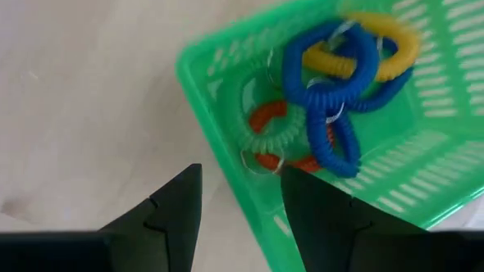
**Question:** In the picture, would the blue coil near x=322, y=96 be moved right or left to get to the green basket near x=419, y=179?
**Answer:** Right.

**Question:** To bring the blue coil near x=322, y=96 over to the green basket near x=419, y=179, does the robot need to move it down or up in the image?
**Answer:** Down.

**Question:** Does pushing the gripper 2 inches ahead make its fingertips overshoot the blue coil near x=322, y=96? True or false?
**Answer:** True.

